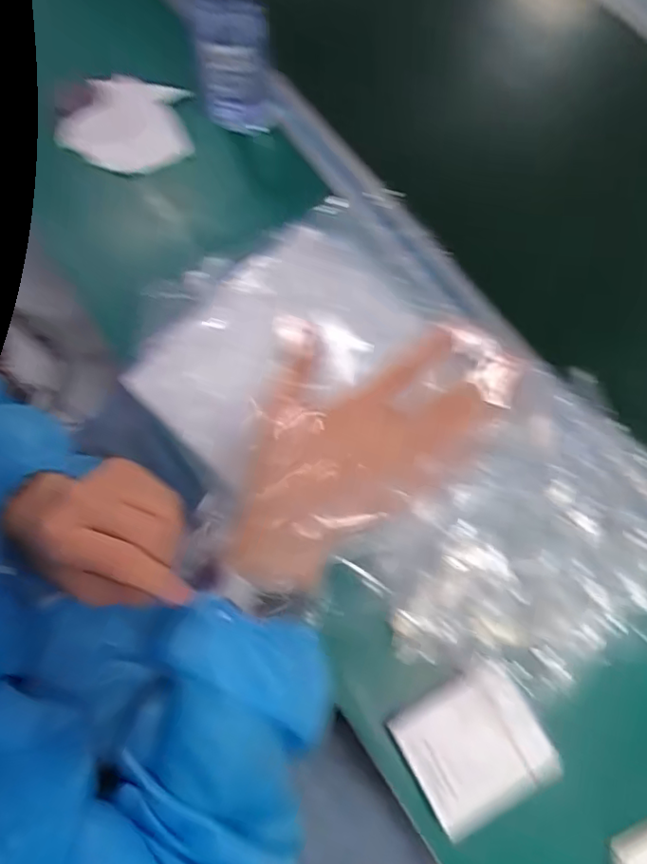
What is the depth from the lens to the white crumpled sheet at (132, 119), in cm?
67.2
